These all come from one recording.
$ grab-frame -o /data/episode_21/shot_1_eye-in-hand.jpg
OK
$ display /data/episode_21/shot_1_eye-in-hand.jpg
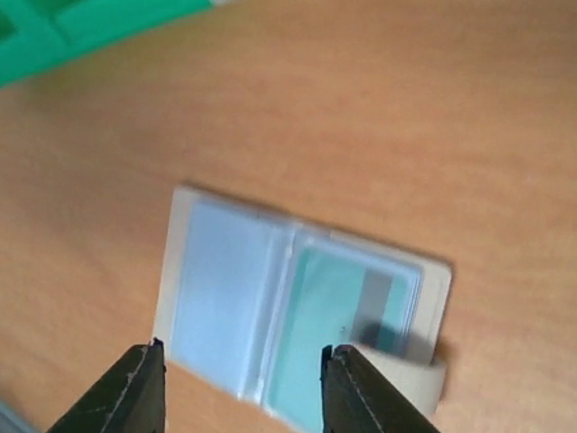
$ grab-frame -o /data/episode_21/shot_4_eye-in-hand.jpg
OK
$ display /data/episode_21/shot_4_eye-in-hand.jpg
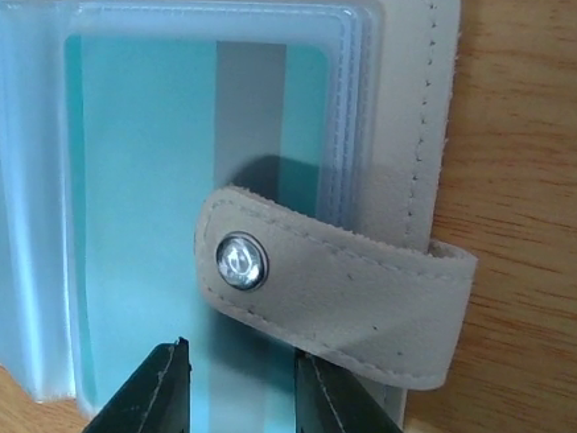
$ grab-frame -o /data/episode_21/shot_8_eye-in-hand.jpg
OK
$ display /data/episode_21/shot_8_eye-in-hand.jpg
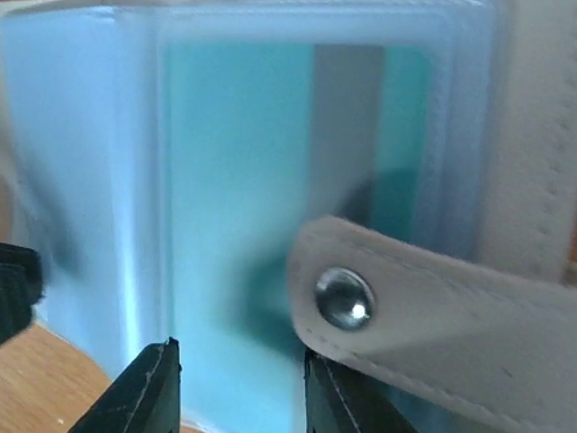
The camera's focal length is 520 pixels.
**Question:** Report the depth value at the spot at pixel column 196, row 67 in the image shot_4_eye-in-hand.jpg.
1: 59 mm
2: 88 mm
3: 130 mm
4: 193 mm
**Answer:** 2

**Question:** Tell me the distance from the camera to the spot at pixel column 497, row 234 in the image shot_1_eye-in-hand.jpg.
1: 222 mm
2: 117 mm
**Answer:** 1

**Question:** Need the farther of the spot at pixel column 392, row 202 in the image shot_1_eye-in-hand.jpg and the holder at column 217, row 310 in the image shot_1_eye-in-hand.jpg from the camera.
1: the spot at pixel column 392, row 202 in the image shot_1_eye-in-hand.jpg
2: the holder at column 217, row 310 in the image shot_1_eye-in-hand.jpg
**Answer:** 2

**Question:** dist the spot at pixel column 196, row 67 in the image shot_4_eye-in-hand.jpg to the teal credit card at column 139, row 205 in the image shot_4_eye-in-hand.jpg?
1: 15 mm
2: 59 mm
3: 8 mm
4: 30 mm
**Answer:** 4

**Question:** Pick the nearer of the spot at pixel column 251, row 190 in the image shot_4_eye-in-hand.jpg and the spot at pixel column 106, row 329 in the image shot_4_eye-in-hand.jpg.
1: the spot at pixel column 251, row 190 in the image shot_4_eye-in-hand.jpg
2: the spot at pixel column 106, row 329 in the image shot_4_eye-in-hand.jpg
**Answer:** 1

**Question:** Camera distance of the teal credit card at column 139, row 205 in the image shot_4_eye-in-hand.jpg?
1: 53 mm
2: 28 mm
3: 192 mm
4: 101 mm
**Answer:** 4

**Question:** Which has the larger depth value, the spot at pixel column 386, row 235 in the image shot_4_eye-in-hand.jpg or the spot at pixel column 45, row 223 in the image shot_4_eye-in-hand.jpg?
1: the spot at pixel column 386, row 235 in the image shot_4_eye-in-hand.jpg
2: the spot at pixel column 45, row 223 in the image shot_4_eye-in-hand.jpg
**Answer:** 2

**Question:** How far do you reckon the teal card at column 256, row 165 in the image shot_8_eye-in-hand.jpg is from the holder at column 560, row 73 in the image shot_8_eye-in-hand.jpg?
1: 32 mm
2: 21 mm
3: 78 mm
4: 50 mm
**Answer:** 4

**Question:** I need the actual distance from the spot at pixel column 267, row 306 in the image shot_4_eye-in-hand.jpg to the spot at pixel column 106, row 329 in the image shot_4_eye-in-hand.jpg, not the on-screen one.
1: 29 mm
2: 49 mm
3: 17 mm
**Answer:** 2

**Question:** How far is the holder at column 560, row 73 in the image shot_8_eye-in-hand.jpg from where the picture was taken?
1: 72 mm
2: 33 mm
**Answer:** 1

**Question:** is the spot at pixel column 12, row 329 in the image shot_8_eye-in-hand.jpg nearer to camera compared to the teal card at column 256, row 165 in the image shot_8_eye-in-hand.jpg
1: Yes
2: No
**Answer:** 2

